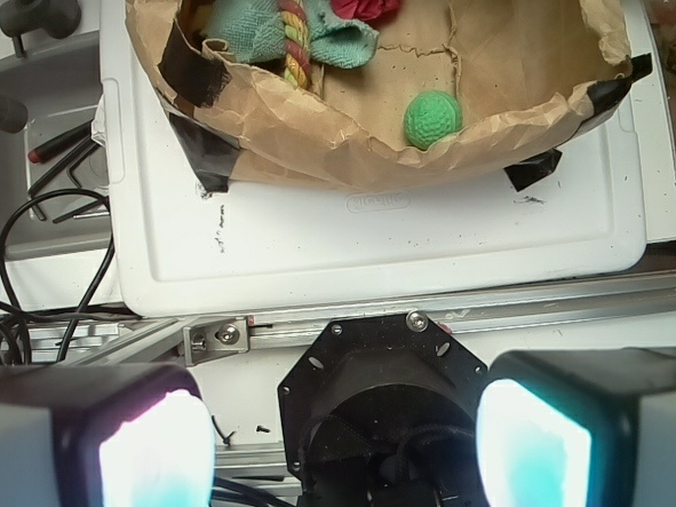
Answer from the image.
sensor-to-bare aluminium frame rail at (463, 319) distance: 29.4 centimetres
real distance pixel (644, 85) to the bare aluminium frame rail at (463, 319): 24.3 centimetres
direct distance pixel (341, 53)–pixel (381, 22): 4.9 centimetres
